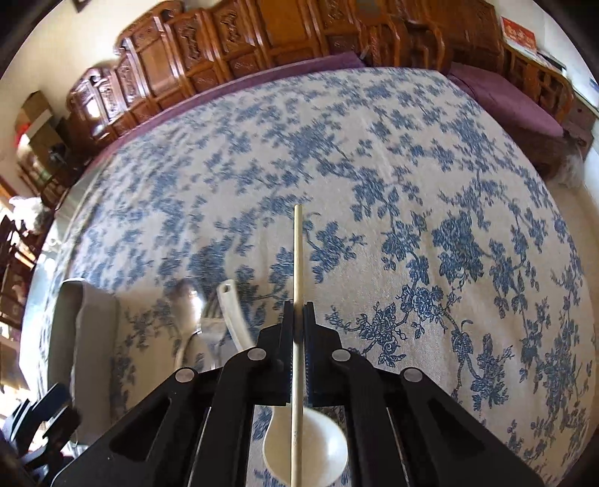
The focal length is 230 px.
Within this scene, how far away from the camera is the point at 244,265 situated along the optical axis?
20.1 cm

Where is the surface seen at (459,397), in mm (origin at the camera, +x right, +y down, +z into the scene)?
(114, 102, 109)

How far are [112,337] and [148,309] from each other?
71 mm

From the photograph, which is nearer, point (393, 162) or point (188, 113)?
point (393, 162)

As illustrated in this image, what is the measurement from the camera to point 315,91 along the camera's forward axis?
347 millimetres

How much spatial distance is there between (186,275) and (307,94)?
0.357 metres

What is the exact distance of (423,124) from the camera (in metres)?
0.246

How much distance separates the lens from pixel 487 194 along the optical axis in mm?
176

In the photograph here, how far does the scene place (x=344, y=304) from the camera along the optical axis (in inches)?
6.50

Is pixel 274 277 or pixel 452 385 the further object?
pixel 274 277

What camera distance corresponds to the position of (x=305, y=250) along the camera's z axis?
0.194m

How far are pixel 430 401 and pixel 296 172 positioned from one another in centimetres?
23.6

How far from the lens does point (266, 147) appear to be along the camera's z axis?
28.2cm

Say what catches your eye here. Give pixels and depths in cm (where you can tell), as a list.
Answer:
- white spoon [305, 446]
- chopstick [298, 262]
- cloth [412, 187]: 20.0 cm

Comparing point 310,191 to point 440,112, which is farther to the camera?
point 440,112

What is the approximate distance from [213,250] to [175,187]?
0.152m

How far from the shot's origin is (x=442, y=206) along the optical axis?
0.183 meters

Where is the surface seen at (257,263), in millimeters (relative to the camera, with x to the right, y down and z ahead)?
(-35, 9, 199)
